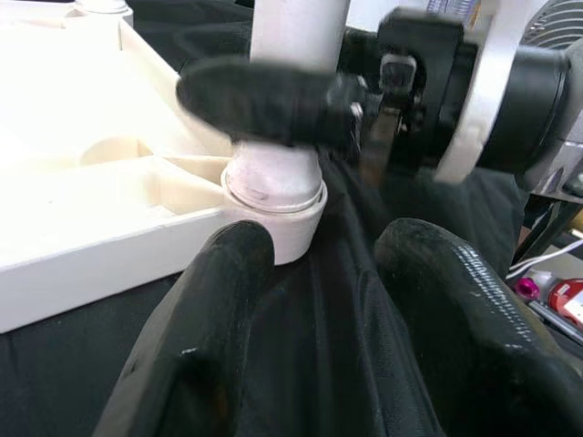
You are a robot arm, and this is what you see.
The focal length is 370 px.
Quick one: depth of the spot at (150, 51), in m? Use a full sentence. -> The spot at (150, 51) has a depth from the camera of 0.26 m.
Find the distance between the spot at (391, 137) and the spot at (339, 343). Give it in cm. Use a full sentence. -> The distance of the spot at (391, 137) from the spot at (339, 343) is about 9 cm.
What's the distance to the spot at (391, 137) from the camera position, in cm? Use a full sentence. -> Measured from the camera, the spot at (391, 137) is 12 cm away.
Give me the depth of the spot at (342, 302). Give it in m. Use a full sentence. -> The estimated depth of the spot at (342, 302) from the camera is 0.18 m.
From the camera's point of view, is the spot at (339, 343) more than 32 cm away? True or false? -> false
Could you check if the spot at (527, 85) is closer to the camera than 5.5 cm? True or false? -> false
